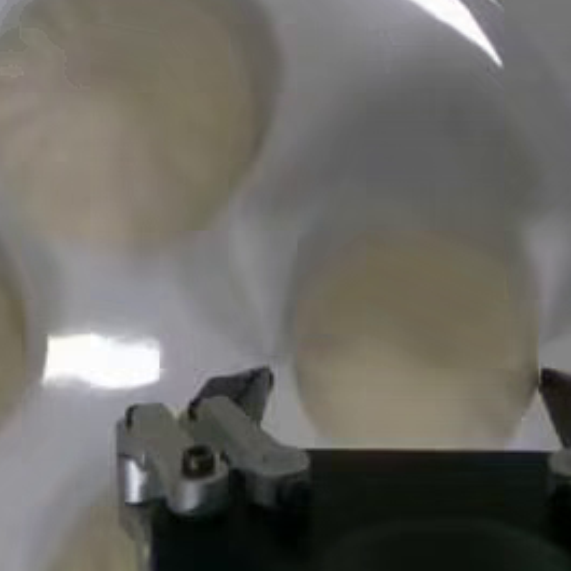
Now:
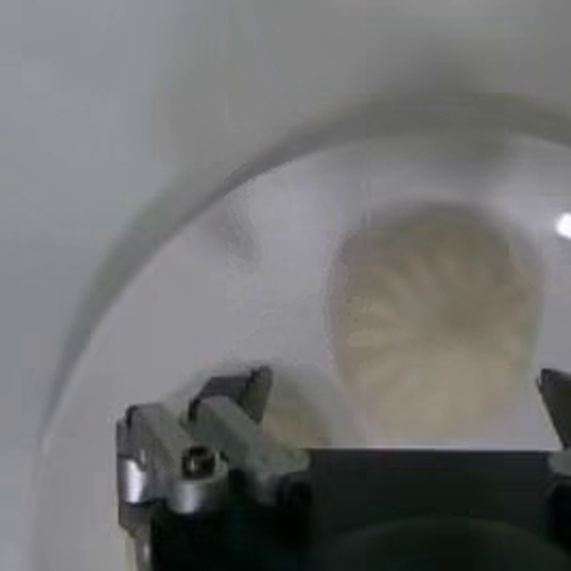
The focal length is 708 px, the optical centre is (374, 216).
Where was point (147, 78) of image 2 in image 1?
out of view
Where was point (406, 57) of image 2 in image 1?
out of view
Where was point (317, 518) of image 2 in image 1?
on the gripper
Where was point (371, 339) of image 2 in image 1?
[61, 138]
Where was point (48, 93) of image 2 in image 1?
out of view
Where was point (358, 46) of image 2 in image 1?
out of view
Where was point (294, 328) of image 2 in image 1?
out of view
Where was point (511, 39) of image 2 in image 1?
out of view
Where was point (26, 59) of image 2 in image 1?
out of view
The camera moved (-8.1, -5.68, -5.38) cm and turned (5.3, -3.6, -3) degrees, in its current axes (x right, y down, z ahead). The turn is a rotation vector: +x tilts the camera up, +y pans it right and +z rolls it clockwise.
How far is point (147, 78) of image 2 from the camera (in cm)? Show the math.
In image 1: out of view, so can't triangulate
Depth by eye ~ 28.4 cm
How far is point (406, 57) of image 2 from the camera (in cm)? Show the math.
In image 1: out of view, so can't triangulate
Depth by eye ~ 29.4 cm
